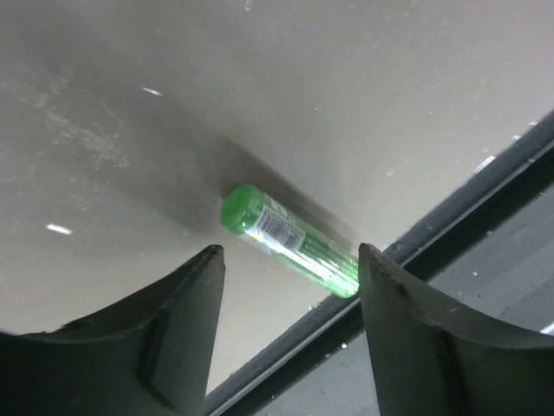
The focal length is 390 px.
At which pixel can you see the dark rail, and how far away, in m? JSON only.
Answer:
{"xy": [480, 212], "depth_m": 0.196}

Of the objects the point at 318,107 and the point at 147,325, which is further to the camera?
the point at 318,107

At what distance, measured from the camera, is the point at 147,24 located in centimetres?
10.6

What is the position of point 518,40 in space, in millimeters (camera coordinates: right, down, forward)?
(86, -59, 132)

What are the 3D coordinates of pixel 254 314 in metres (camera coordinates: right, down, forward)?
(-0.011, 0.052, 0.188)

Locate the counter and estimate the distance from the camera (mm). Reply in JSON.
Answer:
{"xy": [361, 63], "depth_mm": 125}

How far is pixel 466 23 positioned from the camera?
0.409 feet

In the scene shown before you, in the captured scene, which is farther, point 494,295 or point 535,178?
point 494,295

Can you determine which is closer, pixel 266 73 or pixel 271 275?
pixel 266 73

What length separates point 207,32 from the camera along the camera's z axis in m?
0.110

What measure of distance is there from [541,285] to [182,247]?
0.206 metres

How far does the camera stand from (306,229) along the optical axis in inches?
5.80

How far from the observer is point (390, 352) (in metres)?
0.096

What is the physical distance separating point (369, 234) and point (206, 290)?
3.29 inches

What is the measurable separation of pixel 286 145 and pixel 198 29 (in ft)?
0.156

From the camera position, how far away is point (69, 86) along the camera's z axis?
0.111 m

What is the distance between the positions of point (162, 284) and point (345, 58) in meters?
0.088

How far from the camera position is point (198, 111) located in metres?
0.123

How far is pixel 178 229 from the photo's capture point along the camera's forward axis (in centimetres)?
14.9
